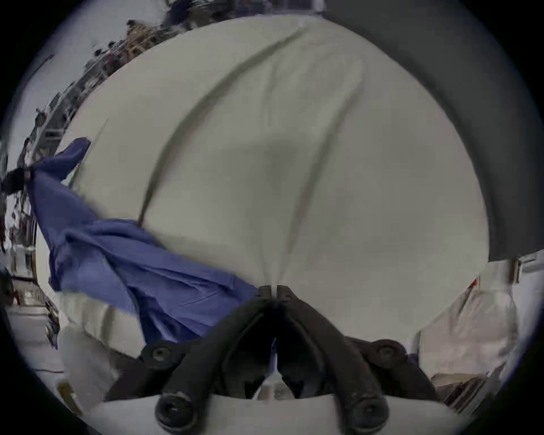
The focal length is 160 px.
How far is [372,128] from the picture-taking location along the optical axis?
0.637 feet

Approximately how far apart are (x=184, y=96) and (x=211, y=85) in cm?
5.2

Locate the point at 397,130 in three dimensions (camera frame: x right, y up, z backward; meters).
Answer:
(0.216, 0.150, -0.194)

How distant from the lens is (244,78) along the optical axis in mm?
209

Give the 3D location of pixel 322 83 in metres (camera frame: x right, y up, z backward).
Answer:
(0.087, 0.234, -0.209)

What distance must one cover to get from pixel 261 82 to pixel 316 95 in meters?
0.094

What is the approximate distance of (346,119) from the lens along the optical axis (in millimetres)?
200

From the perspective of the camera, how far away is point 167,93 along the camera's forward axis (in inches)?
8.12

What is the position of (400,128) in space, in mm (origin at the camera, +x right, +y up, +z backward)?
(227, 156, -194)

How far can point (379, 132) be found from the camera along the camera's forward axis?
0.193 metres

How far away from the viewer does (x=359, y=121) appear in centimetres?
19.7

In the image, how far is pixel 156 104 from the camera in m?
0.203

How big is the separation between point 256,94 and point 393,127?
237 millimetres

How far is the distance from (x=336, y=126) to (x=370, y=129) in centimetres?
5.9

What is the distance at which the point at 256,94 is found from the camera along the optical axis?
20.4cm

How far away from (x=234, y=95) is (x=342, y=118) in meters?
0.173

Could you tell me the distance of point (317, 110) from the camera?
0.201 m

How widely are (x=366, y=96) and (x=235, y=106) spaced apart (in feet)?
0.781
